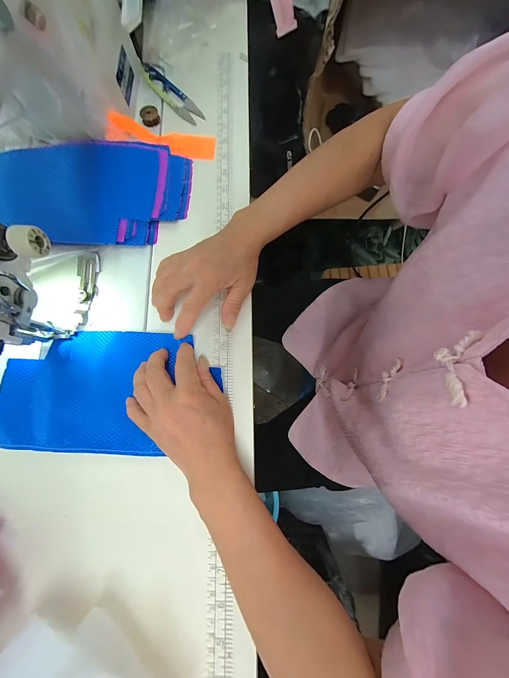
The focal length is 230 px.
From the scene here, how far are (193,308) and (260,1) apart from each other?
1.729 ft

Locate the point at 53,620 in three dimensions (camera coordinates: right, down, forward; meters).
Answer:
(-0.159, 0.223, 0.181)

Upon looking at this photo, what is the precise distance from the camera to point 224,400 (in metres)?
0.220

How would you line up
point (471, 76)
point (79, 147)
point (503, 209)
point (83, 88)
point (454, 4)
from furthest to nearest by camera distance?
point (454, 4) > point (79, 147) > point (83, 88) > point (471, 76) > point (503, 209)

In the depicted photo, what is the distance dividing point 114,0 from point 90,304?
366mm

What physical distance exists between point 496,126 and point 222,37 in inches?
16.45

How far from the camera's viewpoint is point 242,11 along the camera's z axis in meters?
0.350

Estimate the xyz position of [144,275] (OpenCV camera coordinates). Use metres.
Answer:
(-0.134, -0.076, 0.276)

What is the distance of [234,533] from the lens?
0.176 metres

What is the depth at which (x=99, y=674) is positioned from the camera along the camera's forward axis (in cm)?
16.4

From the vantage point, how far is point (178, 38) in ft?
1.120

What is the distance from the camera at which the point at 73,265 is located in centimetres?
27.0

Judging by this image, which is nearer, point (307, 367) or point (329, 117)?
point (307, 367)

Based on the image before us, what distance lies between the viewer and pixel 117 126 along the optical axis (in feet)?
0.913

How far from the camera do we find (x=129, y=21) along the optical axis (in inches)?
10.20

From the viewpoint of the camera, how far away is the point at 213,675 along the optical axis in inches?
7.75

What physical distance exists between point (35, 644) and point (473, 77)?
539 millimetres

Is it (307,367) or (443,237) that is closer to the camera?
(443,237)

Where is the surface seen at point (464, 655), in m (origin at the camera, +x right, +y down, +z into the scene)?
(0.109, 0.165, 0.121)

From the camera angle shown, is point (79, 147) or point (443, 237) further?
point (79, 147)

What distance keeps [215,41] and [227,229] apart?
1.127 feet

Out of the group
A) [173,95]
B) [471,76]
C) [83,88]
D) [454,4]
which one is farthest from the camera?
[454,4]

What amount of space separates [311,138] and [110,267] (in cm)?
50.3
